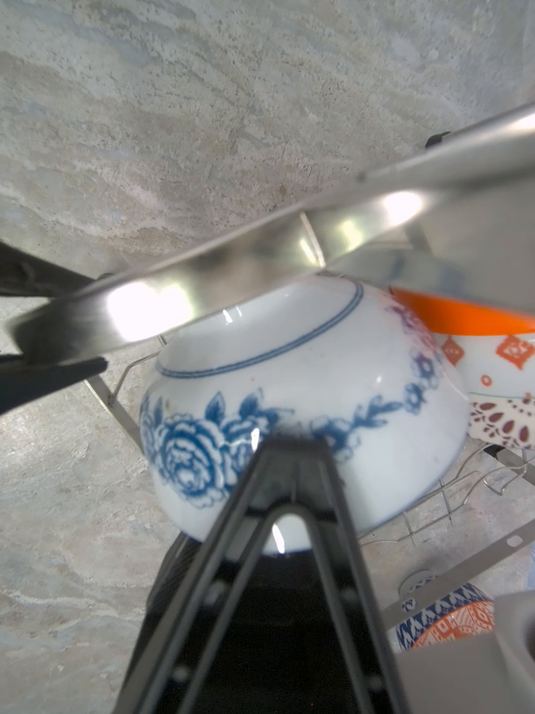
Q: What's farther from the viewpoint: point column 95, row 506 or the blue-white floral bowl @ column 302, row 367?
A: Point column 95, row 506
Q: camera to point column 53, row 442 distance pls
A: 21.3 cm
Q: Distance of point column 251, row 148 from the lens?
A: 17.0 cm
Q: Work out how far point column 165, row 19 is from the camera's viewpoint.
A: 13.6 cm
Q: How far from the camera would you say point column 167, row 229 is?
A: 17.6 cm
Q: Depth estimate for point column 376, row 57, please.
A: 16.7 cm
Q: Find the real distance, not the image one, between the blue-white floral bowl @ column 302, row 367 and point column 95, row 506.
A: 23.9 cm
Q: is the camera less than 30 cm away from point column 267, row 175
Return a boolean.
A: True
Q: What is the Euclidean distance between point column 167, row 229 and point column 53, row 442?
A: 16.3 cm
